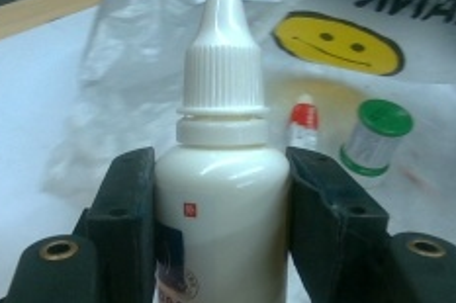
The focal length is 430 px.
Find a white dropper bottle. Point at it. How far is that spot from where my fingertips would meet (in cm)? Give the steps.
Where the fingertips would meet: pixel (216, 193), depth ≈ 10.8 cm
White dropper bottle: pixel (220, 241), depth ≈ 8.1 cm
Ahead = object depth − fingertip depth = 8.1 − 10.8 = -2.7 cm
Right of the fingertips ≈ -0.1 cm
Down from the fingertips ≈ 1.0 cm
Straight-line distance = √(ahead² + right² + down²) = √((-2.7)² + (-0.1)² + 1.0²) = 2.9 cm
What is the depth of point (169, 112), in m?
0.351
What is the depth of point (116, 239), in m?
0.067
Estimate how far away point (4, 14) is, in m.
0.452
